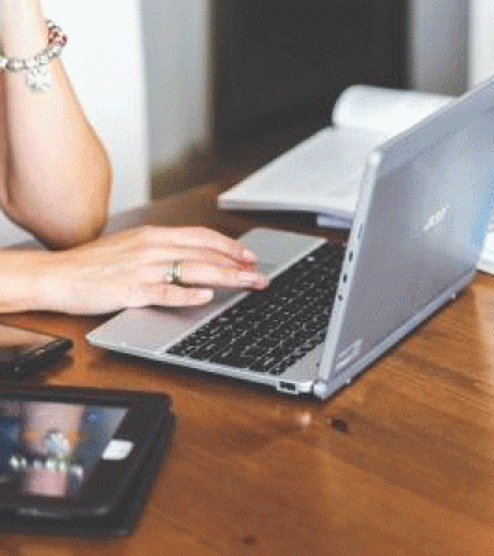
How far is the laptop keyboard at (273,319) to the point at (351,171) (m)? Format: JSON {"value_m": 0.39}
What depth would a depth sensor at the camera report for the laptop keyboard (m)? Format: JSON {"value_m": 1.63}
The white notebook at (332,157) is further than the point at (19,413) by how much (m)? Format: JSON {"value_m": 0.58}
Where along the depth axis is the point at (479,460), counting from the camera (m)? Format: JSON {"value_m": 1.44}
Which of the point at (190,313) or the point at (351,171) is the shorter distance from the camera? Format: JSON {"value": "point at (190,313)"}
